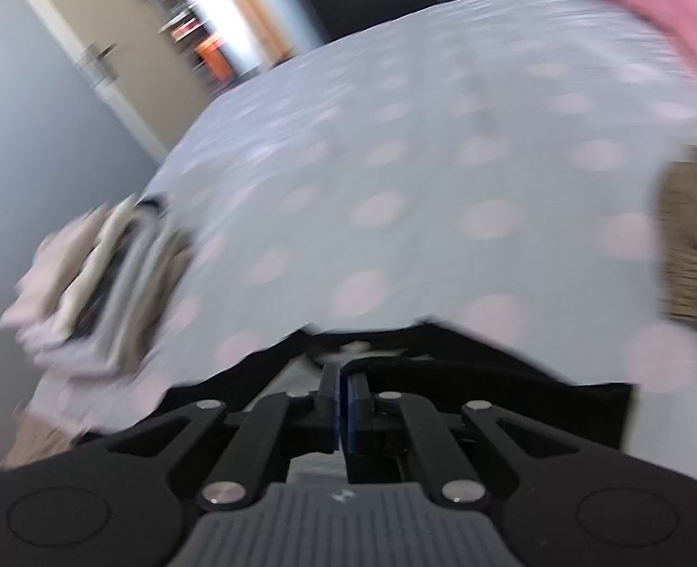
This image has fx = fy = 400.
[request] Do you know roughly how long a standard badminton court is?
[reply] A standard badminton court is about 13.4 metres long.
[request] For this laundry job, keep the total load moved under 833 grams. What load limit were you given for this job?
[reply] Under 833 grams
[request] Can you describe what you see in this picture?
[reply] My dark gripper is over a black piece of clothing on a spotted, bed-like surface, with folded fabrics on the left and a door in the background.
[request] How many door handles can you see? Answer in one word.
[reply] One
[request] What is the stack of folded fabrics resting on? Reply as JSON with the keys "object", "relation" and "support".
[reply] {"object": "stack of folded fabrics", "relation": "on", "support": "grey cover with pale pink dots"}
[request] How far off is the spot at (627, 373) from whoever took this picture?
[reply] 301 mm.
